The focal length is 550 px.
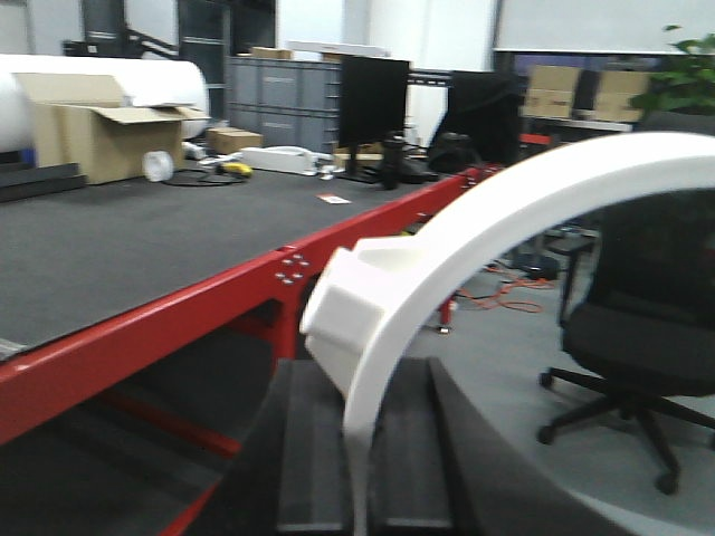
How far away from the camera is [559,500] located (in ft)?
0.235

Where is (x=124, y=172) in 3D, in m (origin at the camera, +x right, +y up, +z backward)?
(-0.784, 0.263, -1.896)

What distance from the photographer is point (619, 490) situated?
5.558ft

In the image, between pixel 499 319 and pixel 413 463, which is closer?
pixel 413 463

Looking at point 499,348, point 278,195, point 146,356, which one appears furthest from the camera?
point 499,348

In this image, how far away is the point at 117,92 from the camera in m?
1.877

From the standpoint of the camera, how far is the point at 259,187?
197.9cm

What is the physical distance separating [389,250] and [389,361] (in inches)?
0.95

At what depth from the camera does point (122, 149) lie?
73.26 inches

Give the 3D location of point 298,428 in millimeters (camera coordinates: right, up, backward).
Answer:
(-9, -30, -92)

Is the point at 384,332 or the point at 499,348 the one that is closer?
the point at 384,332

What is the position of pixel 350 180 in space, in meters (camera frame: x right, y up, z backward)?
(-0.023, 0.271, -2.153)

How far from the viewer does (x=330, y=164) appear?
7.526 feet

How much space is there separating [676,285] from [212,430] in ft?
5.405

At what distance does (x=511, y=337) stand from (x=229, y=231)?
63.73 inches

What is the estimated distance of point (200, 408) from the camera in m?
2.001

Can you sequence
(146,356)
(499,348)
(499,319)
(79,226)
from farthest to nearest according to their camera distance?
(499,319) > (499,348) > (79,226) > (146,356)

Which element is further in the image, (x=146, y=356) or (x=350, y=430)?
(x=146, y=356)

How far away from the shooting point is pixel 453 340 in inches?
101.07

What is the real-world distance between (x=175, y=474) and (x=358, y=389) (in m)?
1.800

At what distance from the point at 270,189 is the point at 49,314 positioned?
45.52 inches

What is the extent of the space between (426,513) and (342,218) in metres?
1.540

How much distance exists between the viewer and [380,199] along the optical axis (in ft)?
6.183
